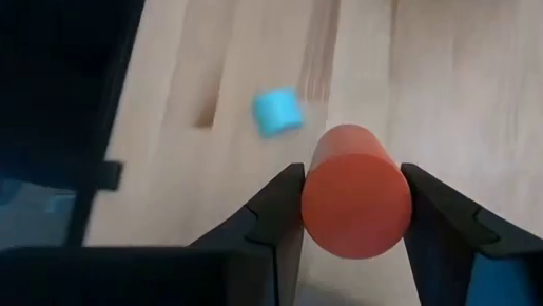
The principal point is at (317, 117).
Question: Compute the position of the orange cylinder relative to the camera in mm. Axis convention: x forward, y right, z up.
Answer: (84, 9, -19)

